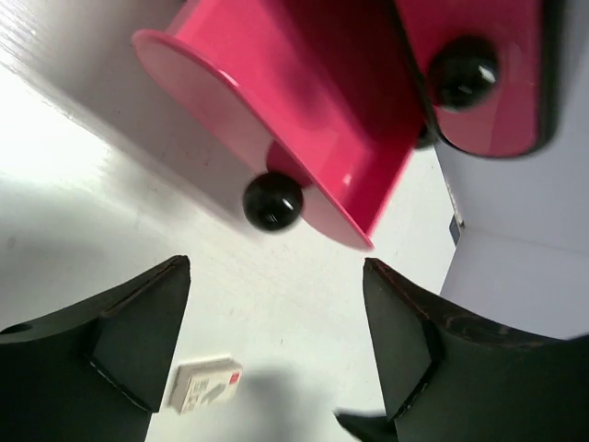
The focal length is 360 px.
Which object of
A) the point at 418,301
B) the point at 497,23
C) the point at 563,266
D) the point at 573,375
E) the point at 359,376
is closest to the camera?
the point at 573,375

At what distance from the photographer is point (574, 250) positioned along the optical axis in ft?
2.339

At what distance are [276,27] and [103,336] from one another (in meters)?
0.171

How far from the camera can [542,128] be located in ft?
0.612

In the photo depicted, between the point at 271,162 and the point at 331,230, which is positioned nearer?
the point at 271,162

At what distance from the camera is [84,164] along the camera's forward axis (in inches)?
7.46

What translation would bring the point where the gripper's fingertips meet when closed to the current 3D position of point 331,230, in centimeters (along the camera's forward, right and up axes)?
(7.6, 3.3, 1.3)

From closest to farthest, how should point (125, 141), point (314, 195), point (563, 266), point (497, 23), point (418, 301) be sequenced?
point (418, 301), point (497, 23), point (314, 195), point (125, 141), point (563, 266)

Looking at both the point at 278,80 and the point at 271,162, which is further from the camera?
the point at 278,80

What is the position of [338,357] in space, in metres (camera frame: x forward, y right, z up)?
(0.473, 0.067, -0.175)

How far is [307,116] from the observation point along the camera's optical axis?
0.718 feet

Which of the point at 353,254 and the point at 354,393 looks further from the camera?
the point at 354,393

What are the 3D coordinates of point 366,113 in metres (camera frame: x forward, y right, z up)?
(0.247, 0.054, 0.076)

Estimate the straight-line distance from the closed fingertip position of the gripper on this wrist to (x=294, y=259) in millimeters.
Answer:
203

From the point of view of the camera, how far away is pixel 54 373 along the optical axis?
6.6cm

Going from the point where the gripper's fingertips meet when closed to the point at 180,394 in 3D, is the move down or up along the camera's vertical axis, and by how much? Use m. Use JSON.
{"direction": "down", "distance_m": 0.108}

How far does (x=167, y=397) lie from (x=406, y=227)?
1.369 ft

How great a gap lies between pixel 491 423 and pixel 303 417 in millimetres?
428

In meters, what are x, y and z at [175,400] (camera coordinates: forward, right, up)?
(0.267, -0.084, -0.131)

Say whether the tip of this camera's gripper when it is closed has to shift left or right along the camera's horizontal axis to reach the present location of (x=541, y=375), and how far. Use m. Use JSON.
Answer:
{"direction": "right", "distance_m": 0.039}

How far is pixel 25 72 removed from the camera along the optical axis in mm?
162

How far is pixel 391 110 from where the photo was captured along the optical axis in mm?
253

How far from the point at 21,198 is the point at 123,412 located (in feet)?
0.432

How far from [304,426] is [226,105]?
42.9 centimetres

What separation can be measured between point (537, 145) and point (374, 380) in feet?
1.646

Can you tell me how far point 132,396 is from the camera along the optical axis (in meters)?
0.098

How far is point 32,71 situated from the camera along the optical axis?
0.538 feet
